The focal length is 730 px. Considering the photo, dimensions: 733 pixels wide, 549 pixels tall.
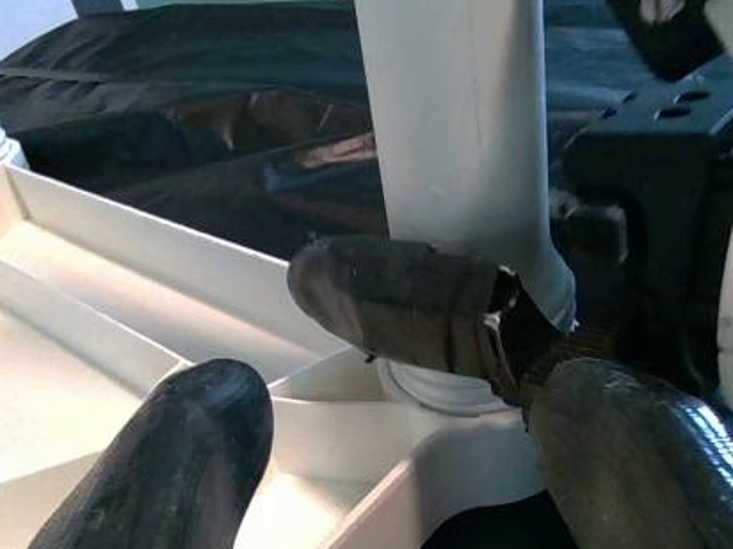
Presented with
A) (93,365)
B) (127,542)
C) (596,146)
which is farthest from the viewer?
(93,365)

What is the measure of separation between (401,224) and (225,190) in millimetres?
179

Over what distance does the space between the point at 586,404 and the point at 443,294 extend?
3.8 cm

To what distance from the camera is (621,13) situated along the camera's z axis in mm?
102

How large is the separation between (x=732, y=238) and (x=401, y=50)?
59 millimetres

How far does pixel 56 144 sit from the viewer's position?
0.376 meters

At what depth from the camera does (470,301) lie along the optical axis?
12.0 centimetres

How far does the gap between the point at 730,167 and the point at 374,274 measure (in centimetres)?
6.0

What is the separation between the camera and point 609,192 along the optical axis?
0.389 ft

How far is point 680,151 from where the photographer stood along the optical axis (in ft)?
0.360

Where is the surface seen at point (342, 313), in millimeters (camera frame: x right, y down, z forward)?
(-5, 8, 142)

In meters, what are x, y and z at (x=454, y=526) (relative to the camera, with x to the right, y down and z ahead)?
(0.021, 0.059, 0.165)

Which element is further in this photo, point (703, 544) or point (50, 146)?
point (50, 146)

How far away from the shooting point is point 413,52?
0.123 metres

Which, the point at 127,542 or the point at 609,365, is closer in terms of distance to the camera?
the point at 127,542

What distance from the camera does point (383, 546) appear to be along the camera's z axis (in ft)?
0.480

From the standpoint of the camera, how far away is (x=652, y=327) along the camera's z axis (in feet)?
0.388

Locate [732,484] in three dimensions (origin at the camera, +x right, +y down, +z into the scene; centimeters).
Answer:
(3.2, 1.9, 6.4)

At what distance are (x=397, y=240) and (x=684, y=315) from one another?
52 millimetres

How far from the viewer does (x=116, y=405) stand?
21.4 centimetres

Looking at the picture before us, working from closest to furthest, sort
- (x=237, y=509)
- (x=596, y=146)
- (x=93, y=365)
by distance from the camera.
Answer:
(x=237, y=509) < (x=596, y=146) < (x=93, y=365)

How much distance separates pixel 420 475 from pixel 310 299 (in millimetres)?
44

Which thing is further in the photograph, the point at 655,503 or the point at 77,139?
the point at 77,139
